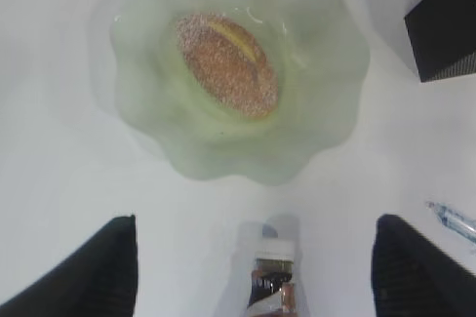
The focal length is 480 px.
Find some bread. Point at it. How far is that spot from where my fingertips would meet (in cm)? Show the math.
Where the fingertips would meet: at (256, 250), depth ≈ 12.0 cm
Bread: at (225, 60), depth ≈ 38.8 cm
Ahead = object depth − fingertip depth = 38.8 − 12.0 = 26.8 cm
Right of the fingertips ≈ -2.0 cm
Down from the fingertips ≈ -8.3 cm
Straight-line distance = √(ahead² + right² + down²) = √(26.8² + (-2.0)² + (-8.3)²) = 28.1 cm
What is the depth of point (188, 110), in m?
0.440
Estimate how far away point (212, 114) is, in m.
0.442
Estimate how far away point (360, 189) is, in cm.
44.6
